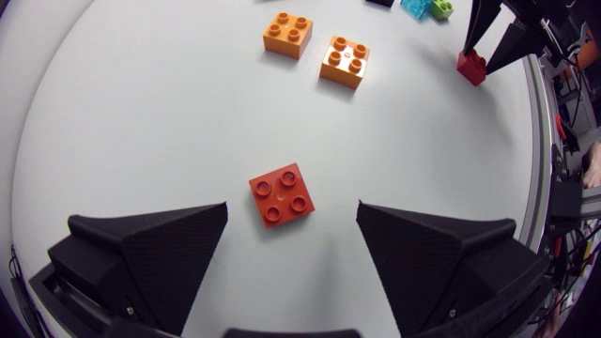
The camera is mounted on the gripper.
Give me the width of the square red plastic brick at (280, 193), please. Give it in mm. 31
